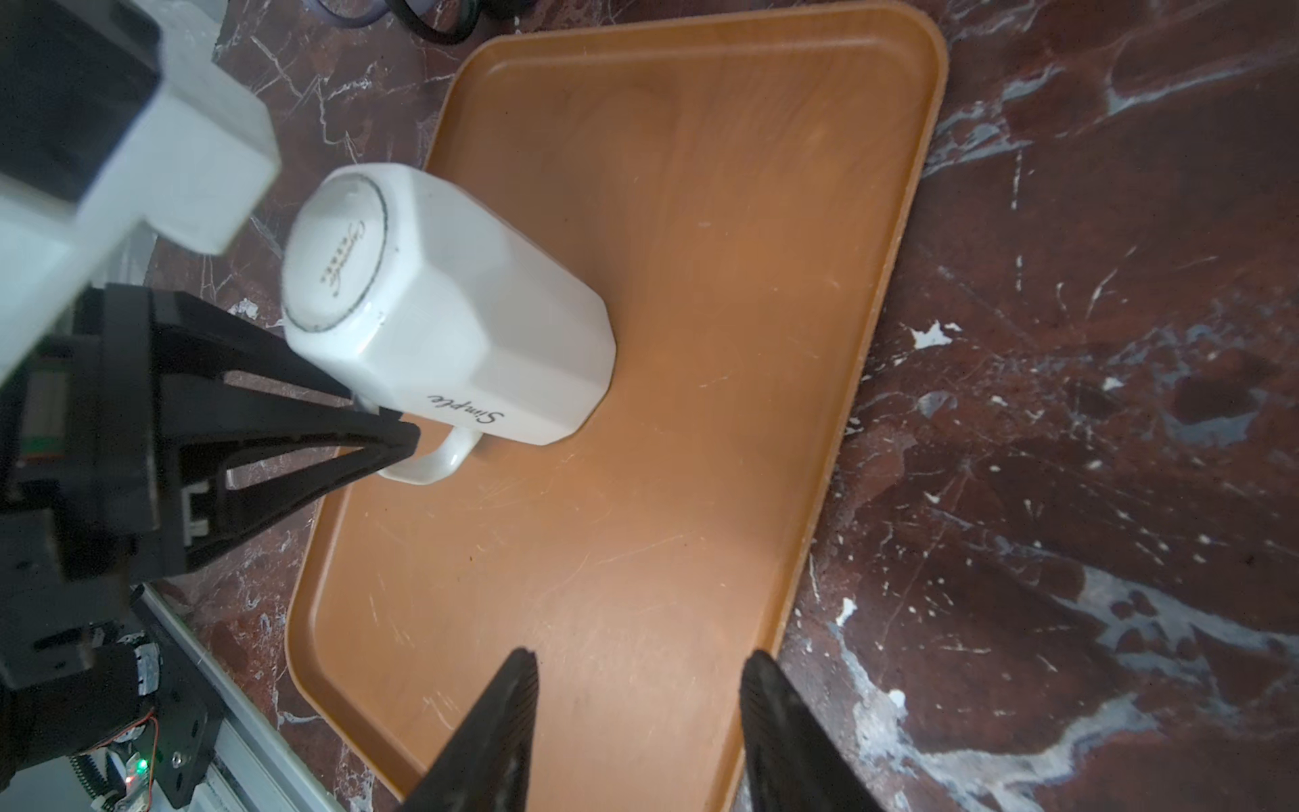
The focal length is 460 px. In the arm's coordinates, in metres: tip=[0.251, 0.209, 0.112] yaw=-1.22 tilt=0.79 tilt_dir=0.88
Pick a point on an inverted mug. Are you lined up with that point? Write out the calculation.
Inverted mug: at (457, 310)
Where the gripper would land if it went straight down: (739, 589)
Offset right in the picture ≈ -0.060 m
Offset up in the picture ≈ 0.086 m
Picture right, in the arm's axes = (cos(yaw), sin(yaw)) = (cos(-1.22), sin(-1.22)) = (0.344, -0.939)
Picture up, in the arm's axes = (-sin(yaw), cos(yaw)) = (0.939, 0.344)
Move = offset right * picture right + offset up * picture up = -0.060 * (0.344, -0.939) + 0.086 * (0.939, 0.344) = (0.060, 0.086) m
Goal = tip + move = (0.251, 0.209) + (0.060, 0.086) = (0.311, 0.295) m
Distance to move = sqrt(0.060^2 + 0.086^2) = 0.105 m
Lined up (within 0.02 m)? 0.105 >= 0.02, so no
